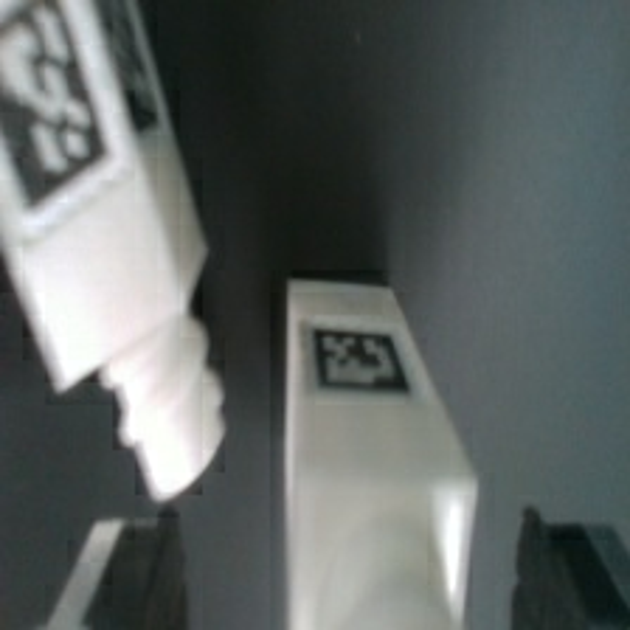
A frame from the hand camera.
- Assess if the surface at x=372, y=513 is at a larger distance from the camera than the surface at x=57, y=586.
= No.
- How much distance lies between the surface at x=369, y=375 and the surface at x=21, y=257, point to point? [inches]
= 2.9
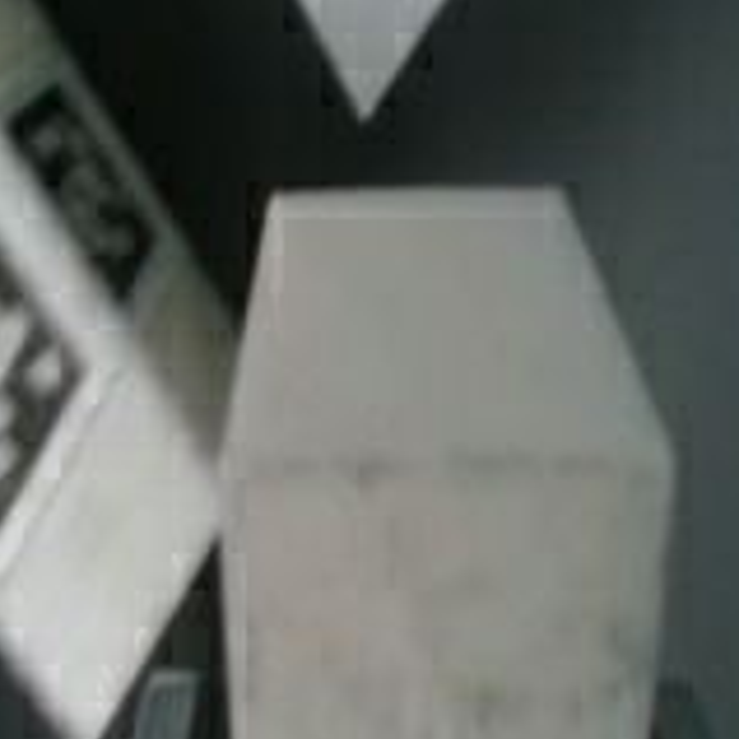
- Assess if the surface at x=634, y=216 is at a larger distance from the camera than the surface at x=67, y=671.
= Yes.
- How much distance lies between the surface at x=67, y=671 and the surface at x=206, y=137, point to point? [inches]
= 2.0
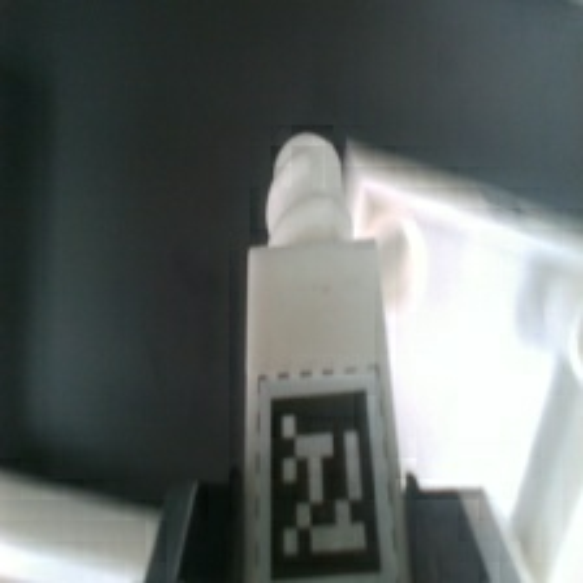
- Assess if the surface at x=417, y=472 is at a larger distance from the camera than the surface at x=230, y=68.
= Yes.
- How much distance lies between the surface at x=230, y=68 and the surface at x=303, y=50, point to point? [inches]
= 1.5
